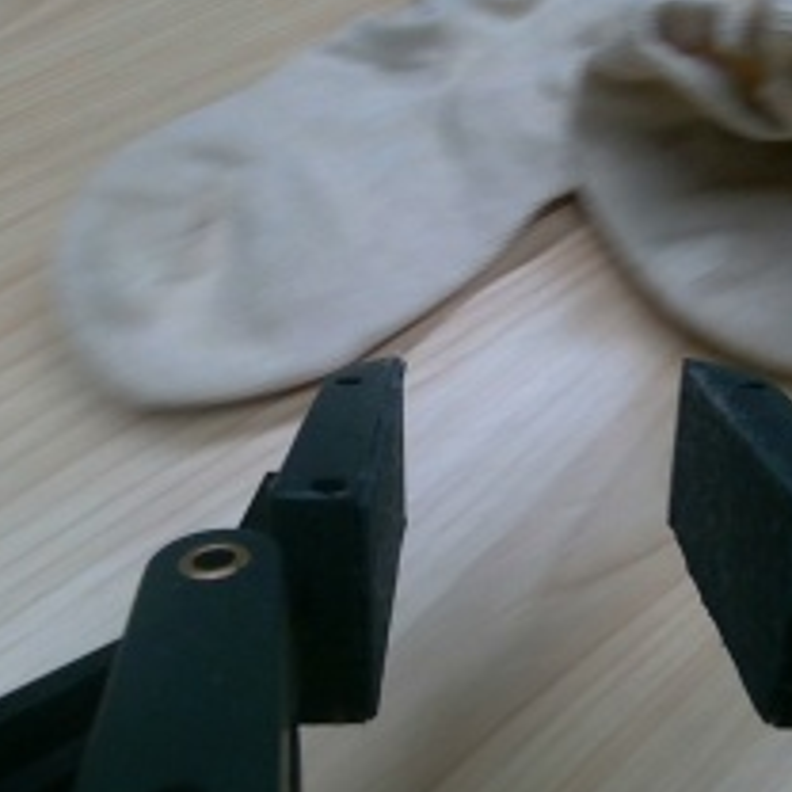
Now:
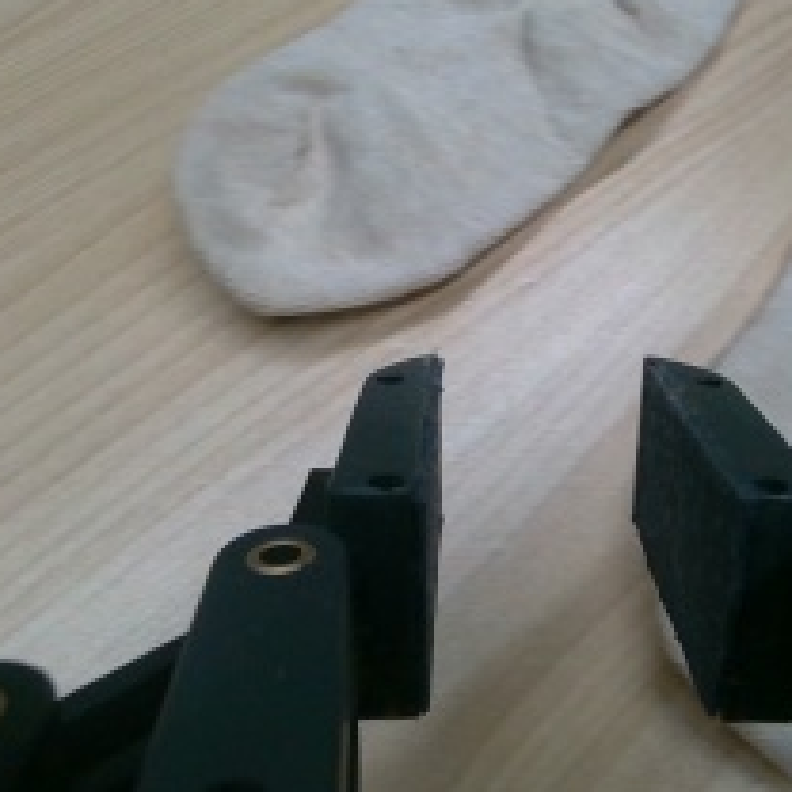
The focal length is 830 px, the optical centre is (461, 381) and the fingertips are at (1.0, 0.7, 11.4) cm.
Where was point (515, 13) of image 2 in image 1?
[441, 90]
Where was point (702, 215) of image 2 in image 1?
[613, 315]
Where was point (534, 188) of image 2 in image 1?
[440, 278]
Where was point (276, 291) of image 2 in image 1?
[154, 377]
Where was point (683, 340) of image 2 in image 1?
[585, 447]
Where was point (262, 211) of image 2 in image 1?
[147, 289]
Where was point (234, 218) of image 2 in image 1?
[115, 297]
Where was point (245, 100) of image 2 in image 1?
[145, 168]
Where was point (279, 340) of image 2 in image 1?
[153, 430]
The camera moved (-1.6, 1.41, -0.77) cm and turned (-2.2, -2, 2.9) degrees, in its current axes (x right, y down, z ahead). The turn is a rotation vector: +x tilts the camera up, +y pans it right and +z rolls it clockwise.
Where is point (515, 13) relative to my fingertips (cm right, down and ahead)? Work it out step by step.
In image 1: (441, 90)
Lens distortion: small
Corrected for the turn = (441, 90) rotated by (2.2, 2, -2.9) degrees = (454, 55)
Shift in x = 454 - 515 = -61 px
Pixels from centre = 454 - 461 = -7 px
Depth = (focal length × move right - pixels from centre × move ahead) / shift = (830 × (-1.6) - (-7) × (-0.77)) / (-61) = (-1328 - 5.39) / (-61) = -1333.39 / (-61) = 21.9 cm
Right of the camera = (x - centre x) × depth / focal length = (515 - 461) × 21.9 / 830 = 1.4 cm
Down from the camera = (y - centre y) × depth / focal length = (13 - 381) × 21.9 / 830 = -9.7 cm
From the fingertips = (right, down, depth) - fingertips = (1.4, -9.7, 21.9) - (1.0, 0.7, 11.4) = (0.4, -10.4, 10.5) cm
Between the fingers? no
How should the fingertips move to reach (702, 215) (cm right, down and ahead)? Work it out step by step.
In image 1: (613, 315)
Lens distortion: small
Corrected for the turn = (613, 315) rotated by (2.2, 2, -2.9) degrees = (639, 274)
Shift in x = 639 - 702 = -63 px
Pixels from centre = 639 - 461 = 178 px
Depth = (focal length × move right - pixels from centre × move ahead) / shift = (830 × (-1.6) - 178 × (-0.77)) / (-63) = (-1328 - (-137.06)) / (-63) = -1190.94 / (-63) = 18.9 cm
Right of the camera = (x - centre x) × depth / focal length = (702 - 461) × 18.9 / 830 = 5.5 cm
Down from the camera = (y - centre y) × depth / focal length = (215 - 381) × 18.9 / 830 = -3.8 cm
From the fingertips = (right, down, depth) - fingertips = (5.5, -3.8, 18.9) - (1.0, 0.7, 11.4) = (4.5, -4.5, 7.5) cm
Between the fingers? no
